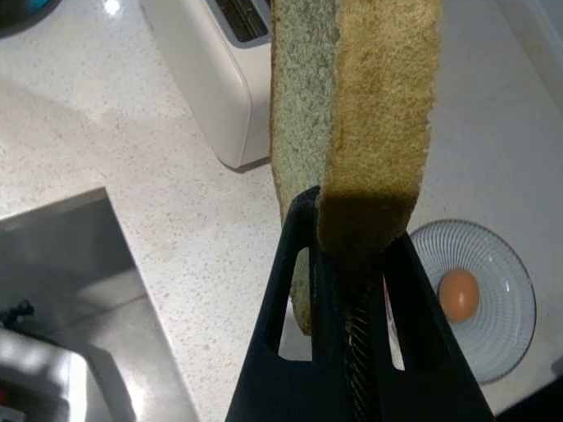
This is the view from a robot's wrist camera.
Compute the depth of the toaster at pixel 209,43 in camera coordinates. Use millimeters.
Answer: approx. 459 millimeters
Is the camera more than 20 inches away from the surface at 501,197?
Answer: yes
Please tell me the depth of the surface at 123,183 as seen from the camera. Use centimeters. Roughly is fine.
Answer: approx. 57 centimeters
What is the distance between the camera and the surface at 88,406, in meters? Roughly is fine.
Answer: approx. 1.10 meters
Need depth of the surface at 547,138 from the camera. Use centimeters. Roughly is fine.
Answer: approx. 71 centimeters
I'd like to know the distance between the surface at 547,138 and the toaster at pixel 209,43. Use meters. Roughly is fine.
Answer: approx. 0.49 meters
